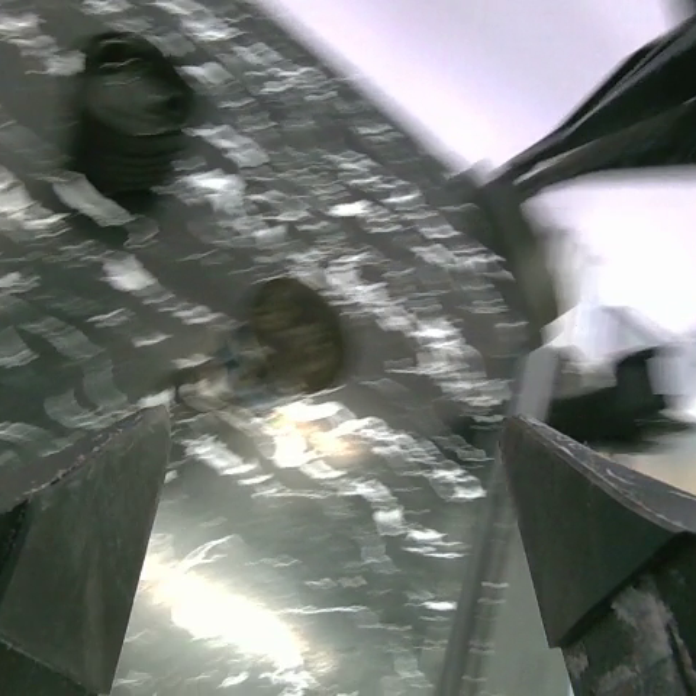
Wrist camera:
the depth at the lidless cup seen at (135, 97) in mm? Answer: roughly 416 mm
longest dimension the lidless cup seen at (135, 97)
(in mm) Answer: roughly 115 mm
